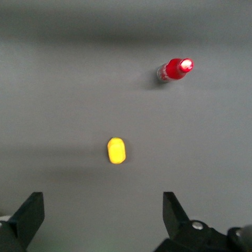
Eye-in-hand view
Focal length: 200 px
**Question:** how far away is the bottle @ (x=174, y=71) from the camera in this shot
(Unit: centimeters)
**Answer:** 45.8

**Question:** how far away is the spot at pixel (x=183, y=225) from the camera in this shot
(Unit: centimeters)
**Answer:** 10.0

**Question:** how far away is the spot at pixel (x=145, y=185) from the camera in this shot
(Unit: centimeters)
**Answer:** 65.3

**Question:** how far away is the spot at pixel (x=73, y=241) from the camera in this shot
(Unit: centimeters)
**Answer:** 67.3

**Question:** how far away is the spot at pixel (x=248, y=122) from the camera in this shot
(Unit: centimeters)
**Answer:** 63.7

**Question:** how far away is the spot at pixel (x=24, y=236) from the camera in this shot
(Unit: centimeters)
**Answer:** 10.9

